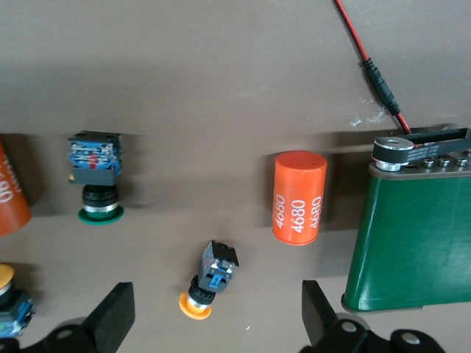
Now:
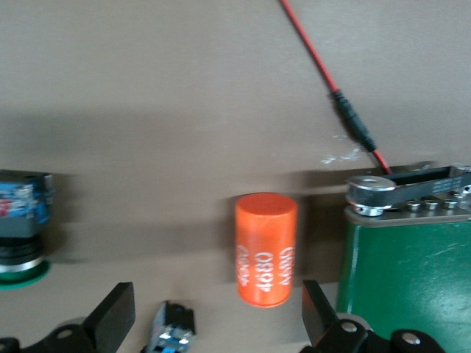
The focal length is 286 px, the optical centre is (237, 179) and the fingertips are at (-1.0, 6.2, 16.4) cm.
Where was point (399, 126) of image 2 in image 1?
[423, 91]
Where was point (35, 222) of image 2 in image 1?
[115, 174]
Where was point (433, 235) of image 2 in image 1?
[443, 188]
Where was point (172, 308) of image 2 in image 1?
[218, 246]
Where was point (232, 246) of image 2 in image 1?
[271, 195]
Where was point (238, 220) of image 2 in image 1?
[277, 174]
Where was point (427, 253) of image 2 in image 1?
[438, 203]
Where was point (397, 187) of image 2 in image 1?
[416, 146]
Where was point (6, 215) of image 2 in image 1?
[96, 168]
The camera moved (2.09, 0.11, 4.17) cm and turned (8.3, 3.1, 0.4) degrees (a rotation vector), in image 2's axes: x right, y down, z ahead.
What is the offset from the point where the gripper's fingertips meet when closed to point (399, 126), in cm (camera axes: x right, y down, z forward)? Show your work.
Same point in image 1: (423, 91)
Lens distortion: small, but the point shifts too little to triangulate reliably
Depth ≈ 23.8 cm
Right of the camera = (x − centre x) × depth ÷ focal length = (399 − 237) × 23.8 ÷ 286 = 13.5 cm
Down from the camera = (y − centre y) × depth ÷ focal length = (126 − 179) × 23.8 ÷ 286 = -4.4 cm
Offset = (right, down, depth) − fingertips = (13.5, -4.4, 23.8) − (-1.0, 6.2, 16.4) = (14.5, -10.6, 7.4) cm
Between the fingers? no
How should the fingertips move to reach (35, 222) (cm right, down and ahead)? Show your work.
Same point in image 1: (115, 174)
Lens distortion: small
With the camera's turn undone = (115, 174) rotated by (-8.3, -3.1, -0.4) degrees = (95, 217)
Parallax in x = 95 − 35 = 60 px
Pixels from centre = 95 − 237 = -142 px
Depth = (focal length × move right − pixels from centre × move ahead) ÷ parallax = (286 × 2.09 − (-142) × 4.17) ÷ 60 = (597.74 − (-592.14)) ÷ 60 = 1189.88 ÷ 60 = 19.8 cm
Right of the camera ≈ -14.2 cm
Down from the camera ≈ 3.0 cm
Offset = (right, down, depth) − fingertips = (-14.2, 3.0, 19.8) − (-1.0, 6.2, 16.4) = (-13.2, -3.2, 3.4) cm
Between the fingers? no
